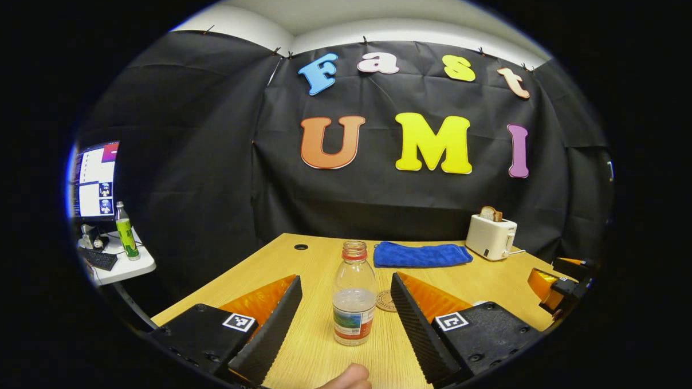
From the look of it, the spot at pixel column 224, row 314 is 0.061 m from the camera.
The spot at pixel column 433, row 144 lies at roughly 0.665 m from the camera.
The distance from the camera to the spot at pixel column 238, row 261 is 0.668 m.
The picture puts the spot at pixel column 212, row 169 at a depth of 0.590 m.
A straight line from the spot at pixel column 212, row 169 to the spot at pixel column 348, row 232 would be 0.653 m long.
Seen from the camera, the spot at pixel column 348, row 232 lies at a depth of 0.755 m.
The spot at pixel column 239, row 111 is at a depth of 0.668 m.
